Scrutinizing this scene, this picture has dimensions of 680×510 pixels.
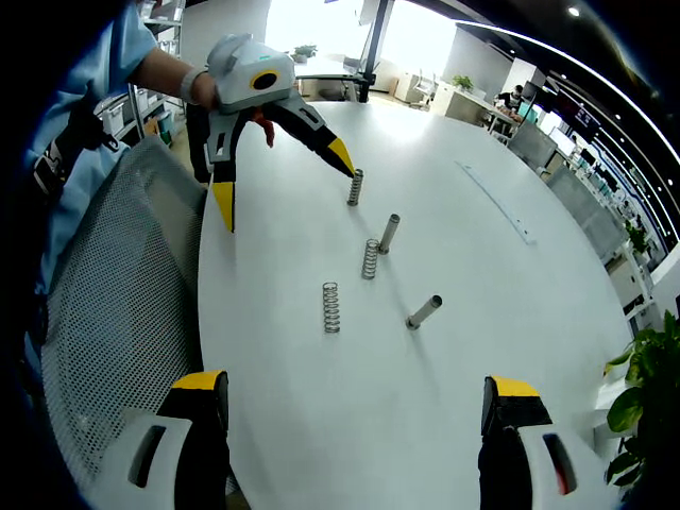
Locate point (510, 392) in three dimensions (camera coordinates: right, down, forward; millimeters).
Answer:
(72, 55, 71)

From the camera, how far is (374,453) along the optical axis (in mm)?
160

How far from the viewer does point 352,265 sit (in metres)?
0.27

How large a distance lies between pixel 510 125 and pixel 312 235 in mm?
4117

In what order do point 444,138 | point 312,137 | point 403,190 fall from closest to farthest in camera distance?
point 312,137, point 403,190, point 444,138

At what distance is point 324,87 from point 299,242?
9.273ft

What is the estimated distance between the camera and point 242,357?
192mm

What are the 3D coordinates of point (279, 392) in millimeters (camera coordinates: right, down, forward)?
(-65, 113, 181)

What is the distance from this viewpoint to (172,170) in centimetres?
24.3

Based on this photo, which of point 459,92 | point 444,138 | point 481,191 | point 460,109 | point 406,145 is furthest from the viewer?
point 460,109

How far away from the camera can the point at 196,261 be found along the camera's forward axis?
283mm

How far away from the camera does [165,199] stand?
246 millimetres

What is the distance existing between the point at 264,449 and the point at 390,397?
133 mm

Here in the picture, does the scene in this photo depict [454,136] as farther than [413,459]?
Yes

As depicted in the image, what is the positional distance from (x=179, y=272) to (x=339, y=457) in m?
0.29

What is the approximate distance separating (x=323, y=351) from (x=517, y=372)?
25.9 centimetres

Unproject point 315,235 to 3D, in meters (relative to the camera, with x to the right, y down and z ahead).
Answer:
(-0.045, -0.046, 0.286)

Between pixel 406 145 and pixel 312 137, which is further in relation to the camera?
pixel 406 145

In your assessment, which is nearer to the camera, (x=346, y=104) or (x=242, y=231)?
(x=242, y=231)

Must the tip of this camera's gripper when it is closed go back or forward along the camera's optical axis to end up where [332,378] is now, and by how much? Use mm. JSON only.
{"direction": "forward", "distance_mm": 71}

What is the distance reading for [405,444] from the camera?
0.547 feet

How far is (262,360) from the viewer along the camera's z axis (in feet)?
0.64

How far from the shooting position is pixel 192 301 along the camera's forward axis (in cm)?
24.7

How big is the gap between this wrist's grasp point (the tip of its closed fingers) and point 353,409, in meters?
0.09

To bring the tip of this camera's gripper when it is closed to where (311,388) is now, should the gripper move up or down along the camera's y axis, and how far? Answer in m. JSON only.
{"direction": "down", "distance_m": 0.048}

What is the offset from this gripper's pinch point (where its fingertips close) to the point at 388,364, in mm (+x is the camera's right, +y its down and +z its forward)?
(34, 33, 86)

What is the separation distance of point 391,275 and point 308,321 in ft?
0.37
